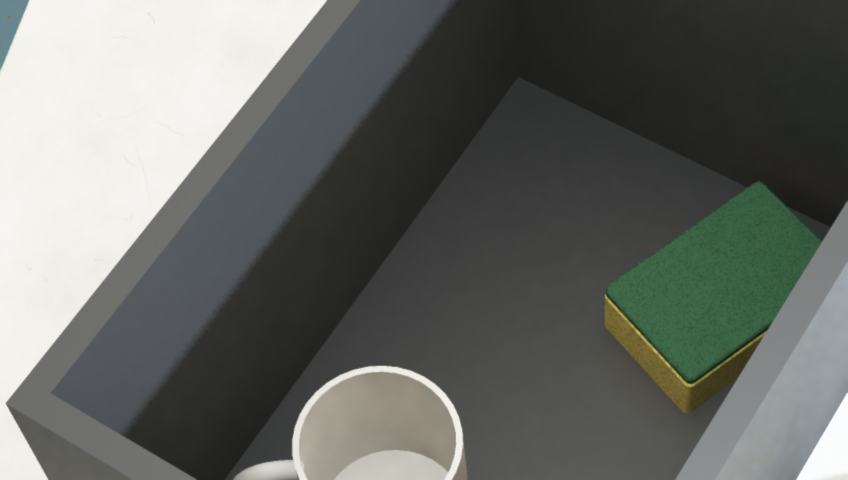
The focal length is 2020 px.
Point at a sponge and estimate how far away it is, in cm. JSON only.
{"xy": [710, 295], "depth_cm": 102.1}
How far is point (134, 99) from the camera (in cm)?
115.9
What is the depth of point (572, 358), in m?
1.054
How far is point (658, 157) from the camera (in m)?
1.113
